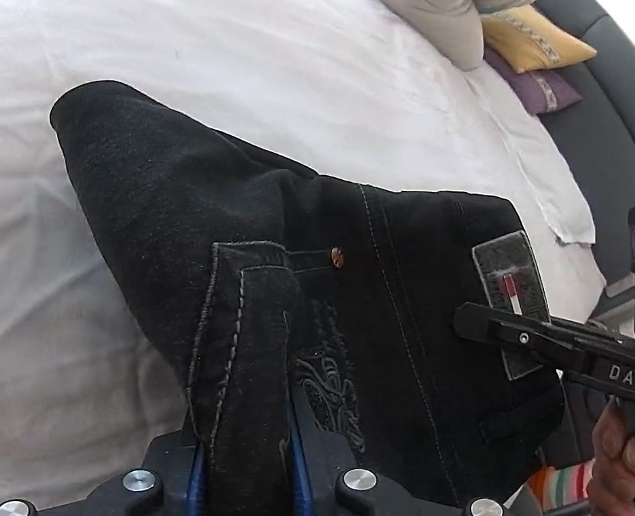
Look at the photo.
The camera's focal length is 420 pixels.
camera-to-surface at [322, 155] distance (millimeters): 264
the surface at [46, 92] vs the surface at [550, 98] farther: surface at [550, 98]
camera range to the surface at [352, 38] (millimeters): 464
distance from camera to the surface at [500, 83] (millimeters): 1079
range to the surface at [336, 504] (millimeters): 70
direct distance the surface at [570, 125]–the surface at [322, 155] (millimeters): 1383
